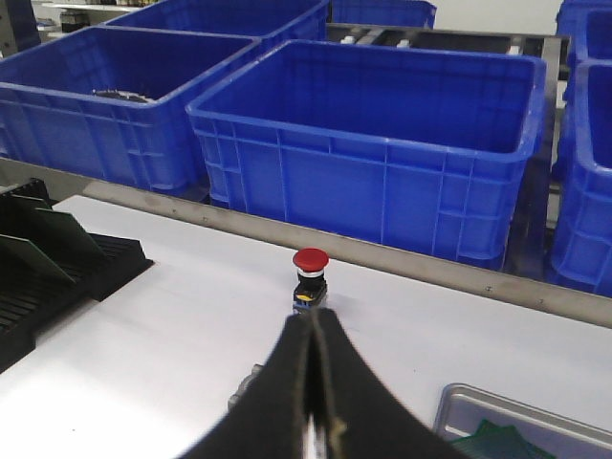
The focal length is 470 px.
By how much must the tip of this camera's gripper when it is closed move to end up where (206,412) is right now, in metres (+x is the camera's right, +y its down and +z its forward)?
(-0.089, 0.141, 0.305)

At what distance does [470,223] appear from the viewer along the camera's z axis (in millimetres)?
543

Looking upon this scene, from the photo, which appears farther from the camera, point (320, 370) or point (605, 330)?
point (605, 330)

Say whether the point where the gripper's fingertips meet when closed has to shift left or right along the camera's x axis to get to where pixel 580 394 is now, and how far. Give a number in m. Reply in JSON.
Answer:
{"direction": "right", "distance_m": 0.255}

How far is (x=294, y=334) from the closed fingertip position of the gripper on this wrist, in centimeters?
1.9

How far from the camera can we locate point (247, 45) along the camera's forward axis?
2.851ft

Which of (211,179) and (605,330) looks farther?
(211,179)

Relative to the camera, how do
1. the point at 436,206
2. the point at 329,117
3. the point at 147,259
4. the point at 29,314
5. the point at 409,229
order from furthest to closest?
the point at 329,117
the point at 147,259
the point at 409,229
the point at 436,206
the point at 29,314

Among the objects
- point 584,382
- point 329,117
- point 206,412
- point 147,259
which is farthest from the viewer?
point 329,117

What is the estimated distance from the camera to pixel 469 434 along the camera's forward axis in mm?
401

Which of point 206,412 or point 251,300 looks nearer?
point 206,412

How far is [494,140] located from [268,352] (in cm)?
53.0

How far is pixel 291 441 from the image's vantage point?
0.213ft

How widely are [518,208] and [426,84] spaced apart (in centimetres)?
26.0

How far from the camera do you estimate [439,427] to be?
40.4cm

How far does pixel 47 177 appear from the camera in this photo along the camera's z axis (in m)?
0.825

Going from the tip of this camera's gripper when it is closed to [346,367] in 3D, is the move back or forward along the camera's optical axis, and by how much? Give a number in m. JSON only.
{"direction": "back", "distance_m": 0.031}

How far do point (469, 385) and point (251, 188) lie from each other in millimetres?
372

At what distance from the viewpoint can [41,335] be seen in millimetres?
506

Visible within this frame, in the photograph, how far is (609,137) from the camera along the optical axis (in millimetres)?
710

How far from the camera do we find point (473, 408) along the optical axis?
42.4 cm

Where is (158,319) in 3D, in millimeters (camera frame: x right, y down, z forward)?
(-162, 113, 529)

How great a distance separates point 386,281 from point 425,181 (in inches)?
5.47

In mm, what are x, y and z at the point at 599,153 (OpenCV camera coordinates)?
(450, -99, 722)

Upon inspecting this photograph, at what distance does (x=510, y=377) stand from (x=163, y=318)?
36.7cm

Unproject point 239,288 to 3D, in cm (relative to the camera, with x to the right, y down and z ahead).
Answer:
(-7.9, 8.6, 58.1)

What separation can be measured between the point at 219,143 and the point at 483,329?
1.297 ft
